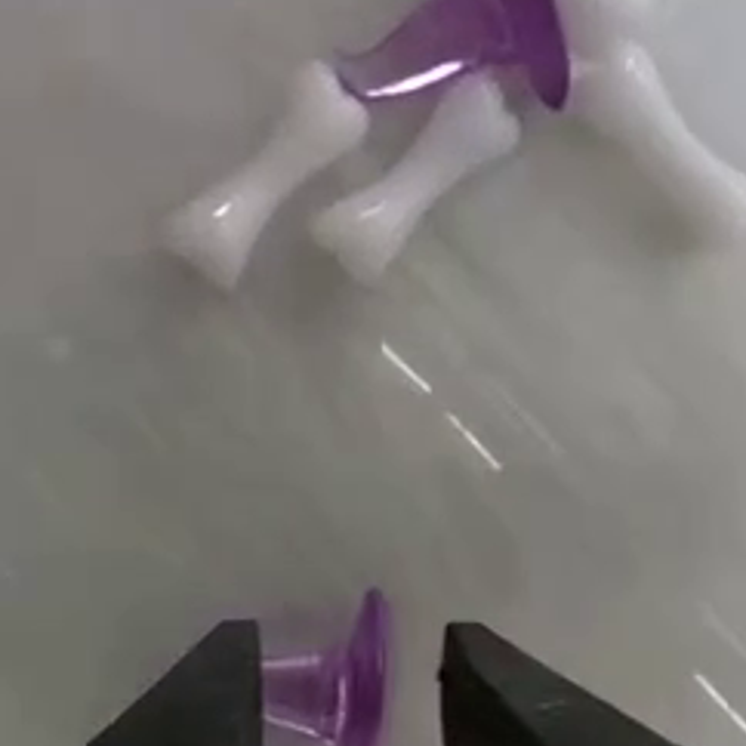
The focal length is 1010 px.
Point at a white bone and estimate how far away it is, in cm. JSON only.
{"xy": [217, 223], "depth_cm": 11.1}
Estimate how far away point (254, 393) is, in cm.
11.4
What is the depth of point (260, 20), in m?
0.110
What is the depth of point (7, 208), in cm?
11.0
